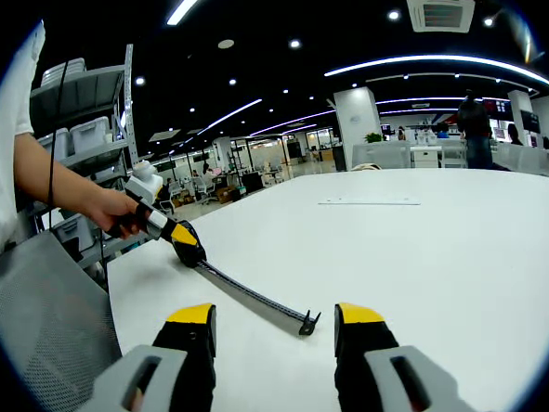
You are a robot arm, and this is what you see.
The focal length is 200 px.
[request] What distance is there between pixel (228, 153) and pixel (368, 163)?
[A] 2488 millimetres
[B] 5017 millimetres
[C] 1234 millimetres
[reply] B
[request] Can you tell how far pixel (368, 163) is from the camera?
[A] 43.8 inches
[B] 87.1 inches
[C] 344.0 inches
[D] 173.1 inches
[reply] A
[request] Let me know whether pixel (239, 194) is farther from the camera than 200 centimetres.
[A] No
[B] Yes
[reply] B
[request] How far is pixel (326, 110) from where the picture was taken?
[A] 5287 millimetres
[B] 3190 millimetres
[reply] A
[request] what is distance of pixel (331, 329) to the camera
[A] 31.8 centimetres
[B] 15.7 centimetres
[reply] B
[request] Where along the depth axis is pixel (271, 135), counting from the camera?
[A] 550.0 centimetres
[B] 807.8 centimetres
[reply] A
